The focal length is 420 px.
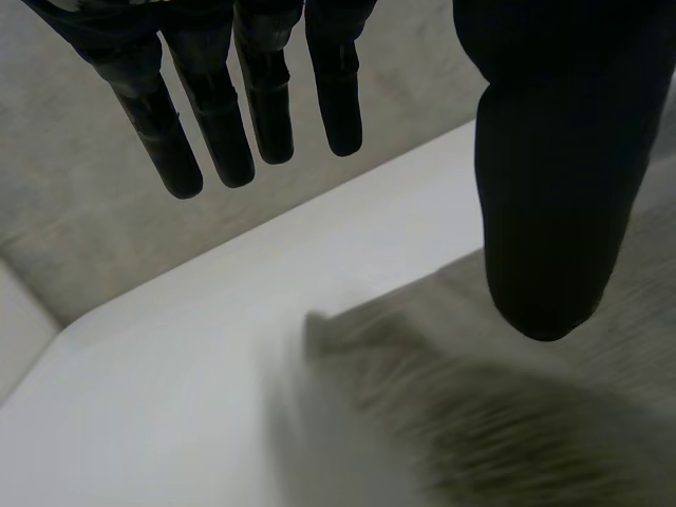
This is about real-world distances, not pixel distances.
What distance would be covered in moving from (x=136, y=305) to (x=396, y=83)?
47.8 centimetres

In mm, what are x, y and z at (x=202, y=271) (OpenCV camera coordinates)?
(-178, 20, 540)

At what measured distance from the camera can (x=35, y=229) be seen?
56.5cm

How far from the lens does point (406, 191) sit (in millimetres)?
479

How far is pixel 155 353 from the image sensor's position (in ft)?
1.238

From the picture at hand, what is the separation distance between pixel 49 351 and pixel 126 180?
0.246 m

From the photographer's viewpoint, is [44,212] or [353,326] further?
[44,212]

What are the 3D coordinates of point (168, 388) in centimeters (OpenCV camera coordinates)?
(-12.9, 9.9, 31.1)

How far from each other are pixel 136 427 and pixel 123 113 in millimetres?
427

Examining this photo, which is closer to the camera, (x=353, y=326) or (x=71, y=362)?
(x=353, y=326)

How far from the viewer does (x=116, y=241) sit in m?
0.595

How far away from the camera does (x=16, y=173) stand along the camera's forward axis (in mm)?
539

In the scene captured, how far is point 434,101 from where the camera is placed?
633mm

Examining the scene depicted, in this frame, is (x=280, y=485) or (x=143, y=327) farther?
(x=143, y=327)

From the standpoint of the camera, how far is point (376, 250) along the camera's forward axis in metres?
0.371

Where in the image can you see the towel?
(507, 423)

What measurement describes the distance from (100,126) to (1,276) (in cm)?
23.9

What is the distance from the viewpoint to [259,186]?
61.5cm
